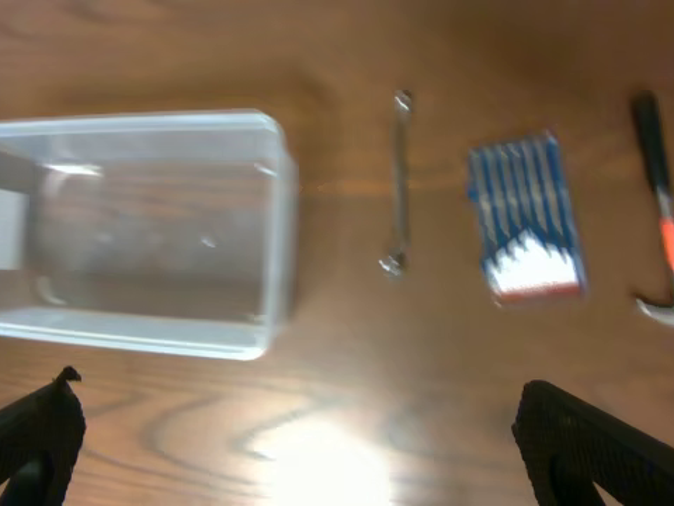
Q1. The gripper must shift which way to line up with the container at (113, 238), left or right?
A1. left

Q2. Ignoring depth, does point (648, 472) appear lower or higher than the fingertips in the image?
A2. lower

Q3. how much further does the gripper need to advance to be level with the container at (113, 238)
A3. about 0.368 m

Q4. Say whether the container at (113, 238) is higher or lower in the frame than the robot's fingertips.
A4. higher

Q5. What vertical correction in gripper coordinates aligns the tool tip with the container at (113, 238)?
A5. down: 0.116 m

